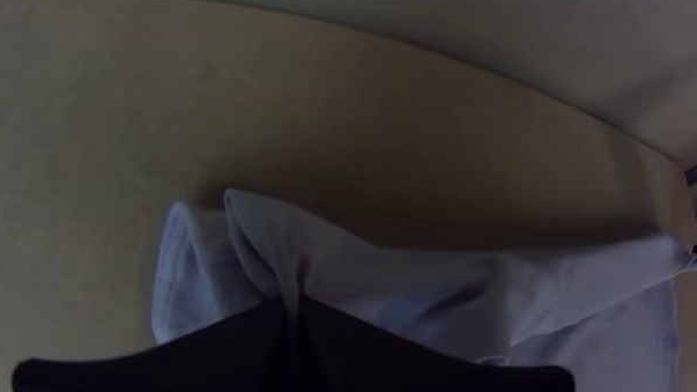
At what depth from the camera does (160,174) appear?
200 millimetres

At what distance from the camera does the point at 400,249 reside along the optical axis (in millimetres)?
248

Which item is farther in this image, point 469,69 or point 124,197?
point 469,69

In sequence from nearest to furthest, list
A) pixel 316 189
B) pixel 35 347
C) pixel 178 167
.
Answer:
pixel 35 347, pixel 178 167, pixel 316 189

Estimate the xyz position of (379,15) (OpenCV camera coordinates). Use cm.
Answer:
(3.0, -15.0, 31.0)

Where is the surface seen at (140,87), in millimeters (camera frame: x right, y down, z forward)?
(-124, -67, 213)

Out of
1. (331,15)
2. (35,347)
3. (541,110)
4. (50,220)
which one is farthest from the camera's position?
(541,110)

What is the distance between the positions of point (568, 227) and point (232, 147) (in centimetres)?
30.8

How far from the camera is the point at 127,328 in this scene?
164 mm

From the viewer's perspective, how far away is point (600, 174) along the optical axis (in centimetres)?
41.8

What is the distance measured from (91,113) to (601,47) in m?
0.464

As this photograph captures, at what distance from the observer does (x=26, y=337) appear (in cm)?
13.8

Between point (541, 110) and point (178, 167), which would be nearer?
point (178, 167)

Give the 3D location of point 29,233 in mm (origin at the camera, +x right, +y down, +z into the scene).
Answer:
(-161, 19, 156)

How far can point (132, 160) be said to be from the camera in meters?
0.195

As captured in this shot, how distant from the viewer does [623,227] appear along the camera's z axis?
0.405 meters

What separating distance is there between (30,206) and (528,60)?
0.434 meters

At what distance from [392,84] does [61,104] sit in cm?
23.4

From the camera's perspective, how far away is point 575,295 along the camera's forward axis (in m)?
0.273

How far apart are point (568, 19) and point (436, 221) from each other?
0.800 feet

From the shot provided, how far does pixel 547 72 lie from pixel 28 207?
18.36 inches

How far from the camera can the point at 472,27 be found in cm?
32.5

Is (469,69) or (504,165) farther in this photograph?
(469,69)
